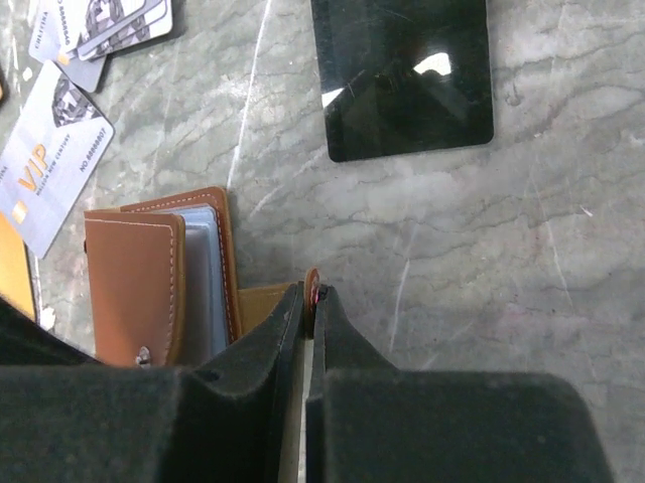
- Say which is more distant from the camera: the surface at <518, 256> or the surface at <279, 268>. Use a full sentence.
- Between the surface at <518, 256> and the surface at <279, 268>, the one lying at greater depth is the surface at <279, 268>.
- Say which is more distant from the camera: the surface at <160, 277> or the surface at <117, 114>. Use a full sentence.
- Between the surface at <160, 277> and the surface at <117, 114>, the one lying at greater depth is the surface at <117, 114>.
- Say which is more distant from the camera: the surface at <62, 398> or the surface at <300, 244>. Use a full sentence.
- Between the surface at <62, 398> and the surface at <300, 244>, the one lying at greater depth is the surface at <300, 244>.
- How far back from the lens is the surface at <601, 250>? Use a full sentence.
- The surface at <601, 250> lies at roughly 11.7 cm from the camera.
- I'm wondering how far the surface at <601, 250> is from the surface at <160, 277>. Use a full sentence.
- The actual distance between the surface at <160, 277> and the surface at <601, 250> is close to 13.5 cm.
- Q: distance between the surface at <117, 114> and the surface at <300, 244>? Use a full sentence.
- The surface at <117, 114> and the surface at <300, 244> sit about 10.9 cm from each other.
